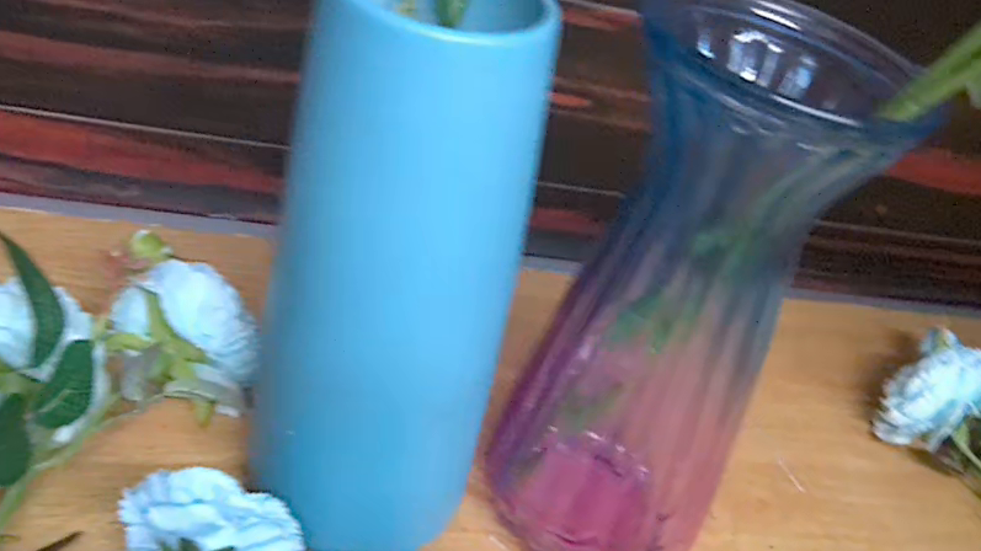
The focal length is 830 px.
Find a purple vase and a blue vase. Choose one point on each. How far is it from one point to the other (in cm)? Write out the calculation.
Purple vase: pixel (809, 140), depth: about 23.6 cm
Blue vase: pixel (424, 105), depth: about 23.1 cm
Offset across the image: about 11.0 cm
Depth offset = 23.6 - 23.1 = 0.5 cm
Straight-line distance = sqrt(offset across the image^2 + depth offset^2) = sqrt(11.0^2 + 0.5^2) = 11.0 cm
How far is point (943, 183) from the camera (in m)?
0.563
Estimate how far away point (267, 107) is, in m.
0.465
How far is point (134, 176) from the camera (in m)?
0.483
